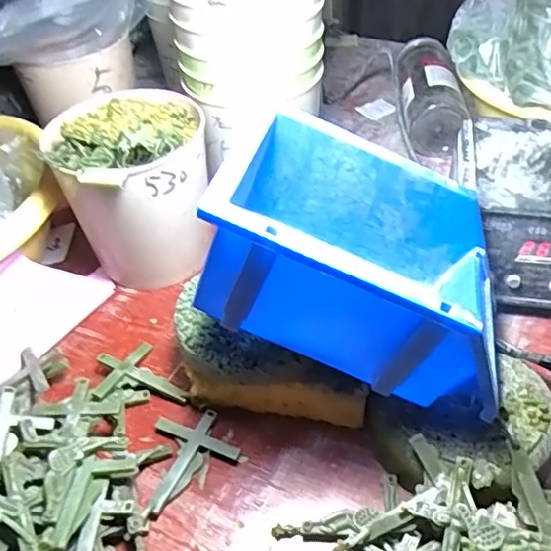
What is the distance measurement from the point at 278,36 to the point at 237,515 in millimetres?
317

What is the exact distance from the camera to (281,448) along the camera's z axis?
13.84 inches

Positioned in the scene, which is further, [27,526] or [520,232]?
[520,232]

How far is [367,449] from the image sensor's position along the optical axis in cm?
34.6

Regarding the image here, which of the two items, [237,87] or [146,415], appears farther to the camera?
[237,87]

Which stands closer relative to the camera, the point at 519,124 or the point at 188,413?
the point at 188,413

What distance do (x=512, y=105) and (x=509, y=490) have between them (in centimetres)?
32.8

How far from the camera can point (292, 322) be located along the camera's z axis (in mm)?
298

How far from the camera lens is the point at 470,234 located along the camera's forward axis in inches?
14.01

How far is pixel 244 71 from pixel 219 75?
0.019 metres

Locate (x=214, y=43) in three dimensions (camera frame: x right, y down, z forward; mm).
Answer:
(-43, -165, 404)

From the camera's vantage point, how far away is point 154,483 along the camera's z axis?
34.2 cm

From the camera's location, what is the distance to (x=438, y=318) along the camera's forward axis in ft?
0.856

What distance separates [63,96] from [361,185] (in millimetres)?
328

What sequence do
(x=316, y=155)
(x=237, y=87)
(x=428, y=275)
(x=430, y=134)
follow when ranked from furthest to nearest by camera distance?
1. (x=430, y=134)
2. (x=237, y=87)
3. (x=428, y=275)
4. (x=316, y=155)

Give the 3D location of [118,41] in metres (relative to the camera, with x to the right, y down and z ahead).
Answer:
(-0.145, -0.215, 0.520)

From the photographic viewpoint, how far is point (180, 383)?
15.63 inches

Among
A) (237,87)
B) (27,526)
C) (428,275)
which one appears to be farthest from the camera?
(237,87)

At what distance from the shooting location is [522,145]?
1.372 ft

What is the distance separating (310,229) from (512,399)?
16.2 cm

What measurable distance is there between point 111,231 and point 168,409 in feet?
0.471

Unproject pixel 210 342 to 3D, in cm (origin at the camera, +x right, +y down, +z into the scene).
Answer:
(-3.9, 4.0, 33.9)

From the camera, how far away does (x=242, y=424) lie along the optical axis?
36.6 centimetres
